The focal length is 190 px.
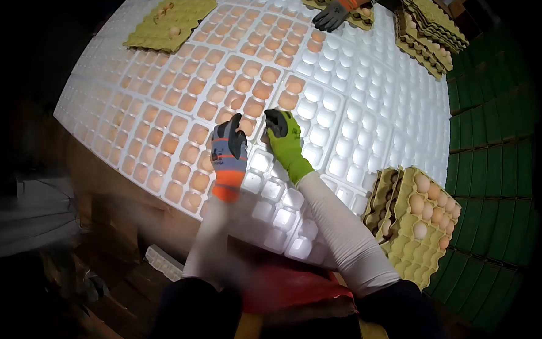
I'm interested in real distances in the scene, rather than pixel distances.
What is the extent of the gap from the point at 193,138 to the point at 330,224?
0.422 meters

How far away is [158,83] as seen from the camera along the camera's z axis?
1.528 feet

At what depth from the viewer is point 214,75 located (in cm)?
47.7

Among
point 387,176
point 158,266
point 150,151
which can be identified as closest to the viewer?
point 387,176

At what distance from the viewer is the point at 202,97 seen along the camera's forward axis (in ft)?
1.552

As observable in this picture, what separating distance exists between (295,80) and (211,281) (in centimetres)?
56.9

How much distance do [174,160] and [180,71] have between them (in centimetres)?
27.8

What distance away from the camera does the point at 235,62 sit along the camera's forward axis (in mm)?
513

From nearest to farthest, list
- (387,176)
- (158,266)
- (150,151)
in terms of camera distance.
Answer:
(387,176), (150,151), (158,266)

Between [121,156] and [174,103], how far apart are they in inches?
9.43

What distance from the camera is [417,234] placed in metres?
0.317

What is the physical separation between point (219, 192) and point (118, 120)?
0.440m

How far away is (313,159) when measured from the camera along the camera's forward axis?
0.490 m

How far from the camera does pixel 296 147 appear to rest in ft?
1.308

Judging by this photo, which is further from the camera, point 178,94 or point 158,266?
point 158,266

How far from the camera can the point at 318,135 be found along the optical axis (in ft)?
1.634

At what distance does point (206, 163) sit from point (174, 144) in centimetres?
11.8

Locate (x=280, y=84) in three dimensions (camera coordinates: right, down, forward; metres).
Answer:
(0.030, -0.238, 0.491)

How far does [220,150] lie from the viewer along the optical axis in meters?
0.365

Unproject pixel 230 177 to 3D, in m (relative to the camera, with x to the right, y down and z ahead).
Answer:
(-0.083, 0.017, 0.381)

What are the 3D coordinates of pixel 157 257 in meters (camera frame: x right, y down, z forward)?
(-0.661, 0.526, 0.875)

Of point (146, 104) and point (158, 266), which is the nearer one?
point (146, 104)

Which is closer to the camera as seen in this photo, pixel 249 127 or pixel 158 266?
pixel 249 127
